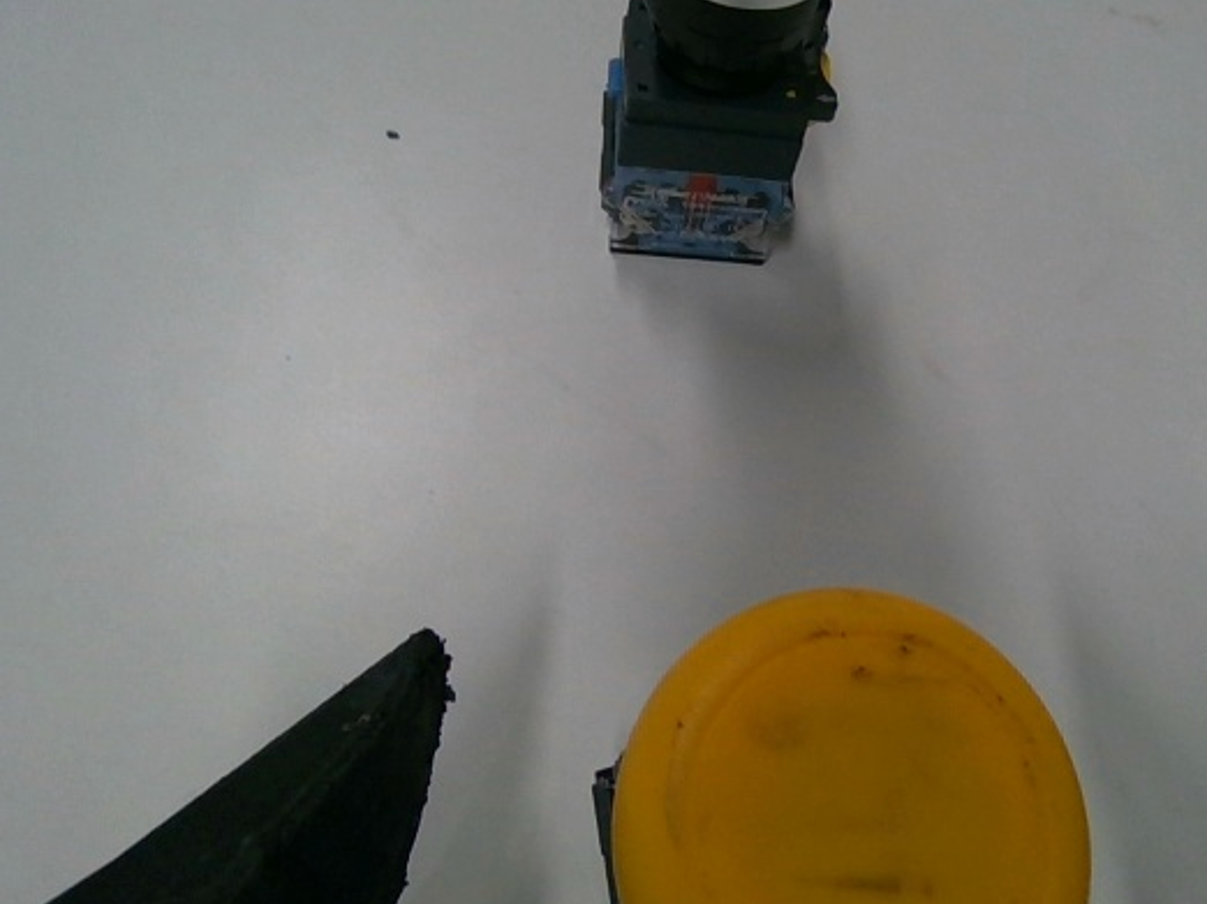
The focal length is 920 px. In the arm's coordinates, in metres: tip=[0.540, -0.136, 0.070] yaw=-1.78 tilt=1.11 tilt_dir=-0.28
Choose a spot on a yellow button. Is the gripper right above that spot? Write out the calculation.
Yellow button: at (854, 798)
Going straight down, the gripper lands at: (814, 661)
Error right in the picture: about -0.004 m
Error up in the picture: about -0.020 m
Picture right, in the arm's axes = (cos(yaw), sin(yaw)) = (cos(-1.78), sin(-1.78)) = (-0.208, -0.978)
Picture up, in the arm's axes = (-sin(yaw), cos(yaw)) = (0.978, -0.208)
Move = error right * picture right + error up * picture up = -0.004 * (-0.208, -0.978) + (-0.020) * (0.978, -0.208) = (-0.019, 0.008) m
Target = tip + move = (0.540, -0.136) + (-0.019, 0.008) = (0.521, -0.128) m
Length of the move = sqrt((-0.019)^2 + 0.008^2) = 0.021 m
Lined up (within 0.02 m)? 0.021 >= 0.02, so no
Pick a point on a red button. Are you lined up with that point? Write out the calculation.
Red button: at (722, 84)
Going straight down, the gripper lands at: (814, 661)
Error right in the picture: about -0.014 m
Error up in the picture: about 0.094 m
Picture right, in the arm's axes = (cos(yaw), sin(yaw)) = (cos(-1.78), sin(-1.78)) = (-0.208, -0.978)
Picture up, in the arm's axes = (-sin(yaw), cos(yaw)) = (0.978, -0.208)
Move = error right * picture right + error up * picture up = -0.014 * (-0.208, -0.978) + 0.094 * (0.978, -0.208) = (0.095, -0.006) m
Target = tip + move = (0.540, -0.136) + (0.095, -0.006) = (0.635, -0.142) m
Length of the move = sqrt(0.095^2 + (-0.006)^2) = 0.095 m
Lined up (within 0.02 m)? 0.095 >= 0.02, so no
